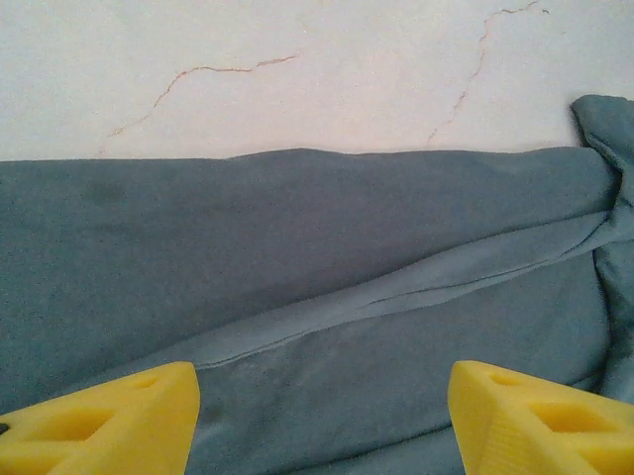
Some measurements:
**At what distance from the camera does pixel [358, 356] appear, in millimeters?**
approx. 212 mm

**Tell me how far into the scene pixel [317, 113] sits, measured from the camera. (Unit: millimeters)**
approx. 236 mm

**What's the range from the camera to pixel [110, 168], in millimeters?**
approx. 191 mm

